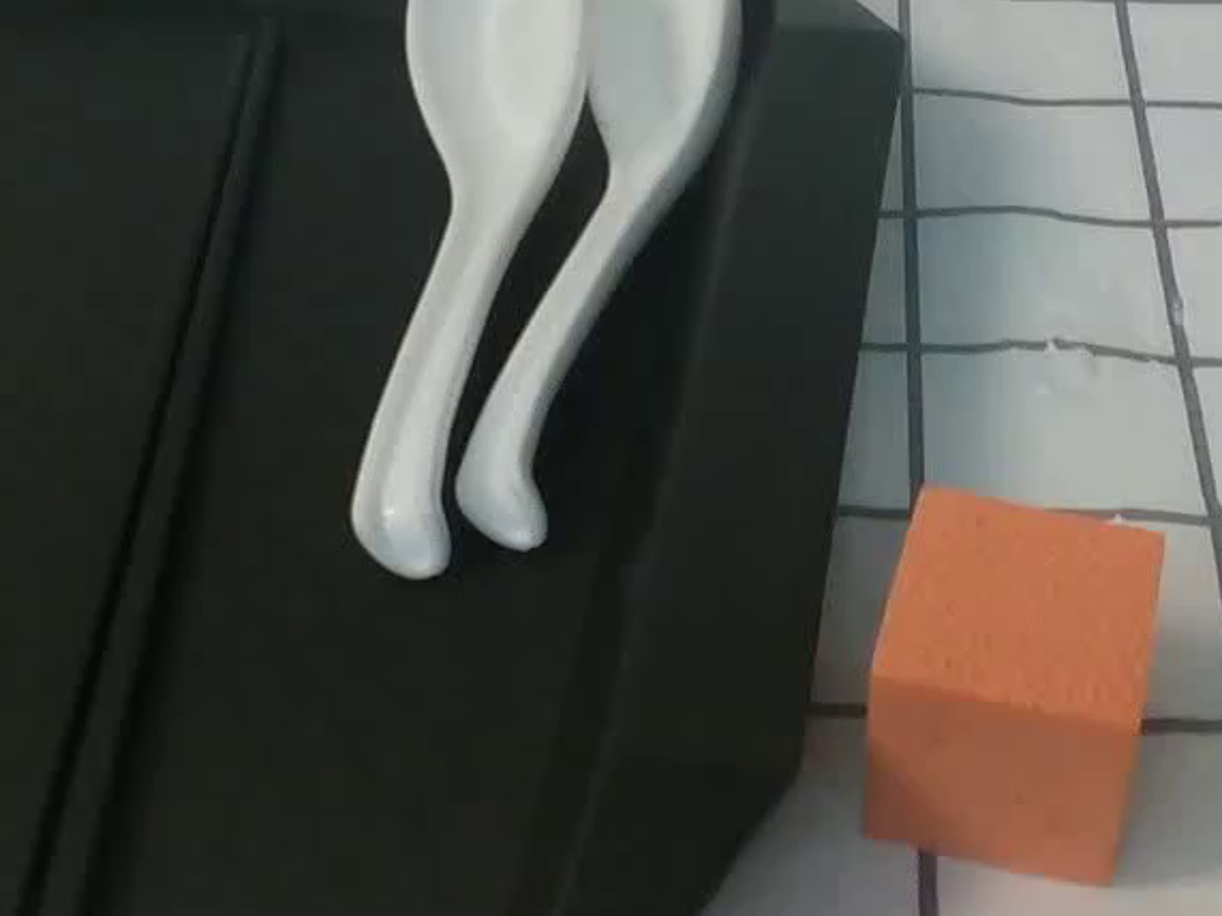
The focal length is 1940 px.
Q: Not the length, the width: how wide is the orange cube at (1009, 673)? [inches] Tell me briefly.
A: For the orange cube at (1009, 673), the width is 1.3 in.
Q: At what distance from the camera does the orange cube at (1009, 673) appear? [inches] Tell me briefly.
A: The distance between the lens and the orange cube at (1009, 673) is 9.5 in.
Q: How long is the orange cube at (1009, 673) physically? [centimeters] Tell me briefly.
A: The overall length of the orange cube at (1009, 673) works out to 4.9 cm.
